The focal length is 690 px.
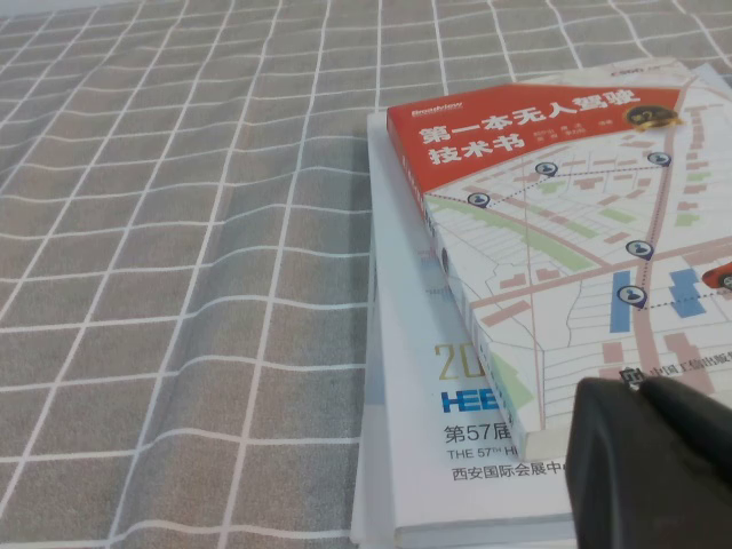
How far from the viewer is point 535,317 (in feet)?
0.91

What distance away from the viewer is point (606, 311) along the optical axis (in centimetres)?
27.7

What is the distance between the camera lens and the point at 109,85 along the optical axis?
0.59 meters

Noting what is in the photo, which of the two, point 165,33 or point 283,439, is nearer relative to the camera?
point 283,439

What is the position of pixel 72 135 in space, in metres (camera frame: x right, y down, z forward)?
(-0.213, -0.111, 0.520)

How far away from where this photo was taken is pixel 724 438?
0.09m

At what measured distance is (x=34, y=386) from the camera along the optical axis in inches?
12.78

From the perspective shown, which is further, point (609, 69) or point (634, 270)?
point (609, 69)

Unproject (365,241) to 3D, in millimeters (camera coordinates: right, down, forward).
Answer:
(4, -23, 374)

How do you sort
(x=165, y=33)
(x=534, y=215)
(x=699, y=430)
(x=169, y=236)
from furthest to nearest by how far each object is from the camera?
(x=165, y=33) > (x=169, y=236) > (x=534, y=215) > (x=699, y=430)

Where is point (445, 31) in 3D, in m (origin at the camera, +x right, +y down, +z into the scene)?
(0.074, -0.214, 0.591)

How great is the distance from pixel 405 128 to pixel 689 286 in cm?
18.4

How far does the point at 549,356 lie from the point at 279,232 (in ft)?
0.57

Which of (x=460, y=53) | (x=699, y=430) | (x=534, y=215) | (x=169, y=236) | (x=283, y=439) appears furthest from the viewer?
(x=460, y=53)

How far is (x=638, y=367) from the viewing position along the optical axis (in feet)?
0.84

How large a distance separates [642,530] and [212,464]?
224mm

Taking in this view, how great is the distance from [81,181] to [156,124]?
0.08m

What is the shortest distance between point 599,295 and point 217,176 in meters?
0.26

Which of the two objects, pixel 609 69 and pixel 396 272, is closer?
pixel 396 272

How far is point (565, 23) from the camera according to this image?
572 millimetres

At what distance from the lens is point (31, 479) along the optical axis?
28.3cm

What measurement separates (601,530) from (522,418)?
14.7cm

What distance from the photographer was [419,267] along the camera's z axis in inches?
13.19
